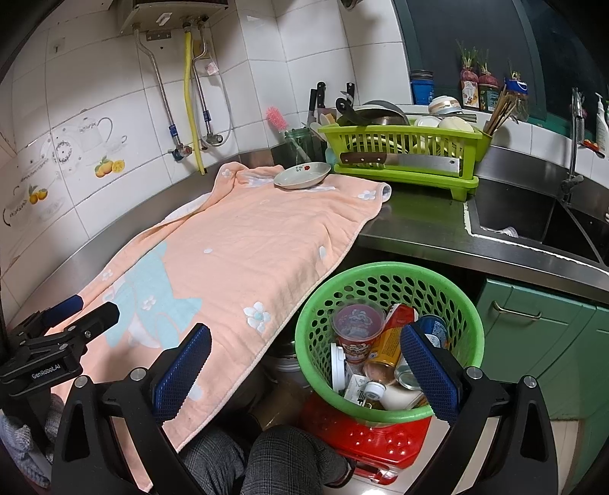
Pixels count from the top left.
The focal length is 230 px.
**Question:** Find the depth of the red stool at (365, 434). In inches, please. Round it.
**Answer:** 14 in

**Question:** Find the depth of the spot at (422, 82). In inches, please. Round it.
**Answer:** 22 in

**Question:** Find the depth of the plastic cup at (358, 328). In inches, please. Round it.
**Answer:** 15 in

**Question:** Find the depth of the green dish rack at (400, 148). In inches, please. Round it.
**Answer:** 19 in

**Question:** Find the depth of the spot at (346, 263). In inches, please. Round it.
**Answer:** 19 in

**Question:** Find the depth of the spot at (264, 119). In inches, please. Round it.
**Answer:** 28 in

